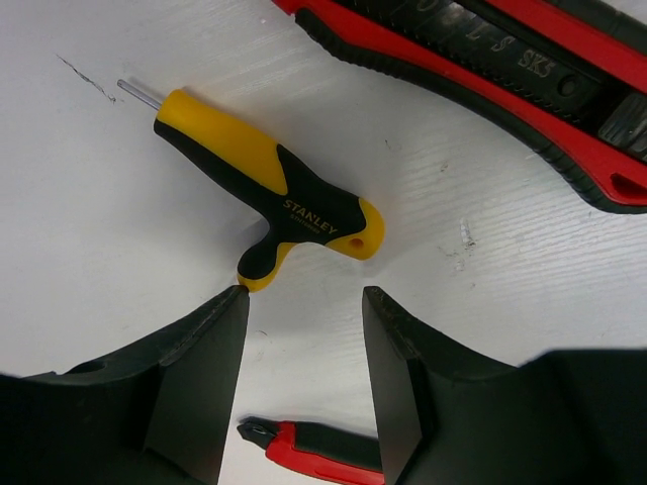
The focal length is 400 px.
Assuming the red utility knife at 485,70 stays put, should the yellow-and-black Stanley T-handle hex key at 293,206 be carried down or up in the picture to reach it?
(A) up
(B) down
(A) up

Right or left? Which way must the red utility knife at 485,70 be moved for it to appear horizontally centred in the photo?
(A) left
(B) right
(A) left

Keeping the red utility knife at 485,70 where it is, which way must the yellow-and-black Stanley T-handle hex key at 293,206 be moved to reach it, right or left?
(A) left
(B) right
(B) right

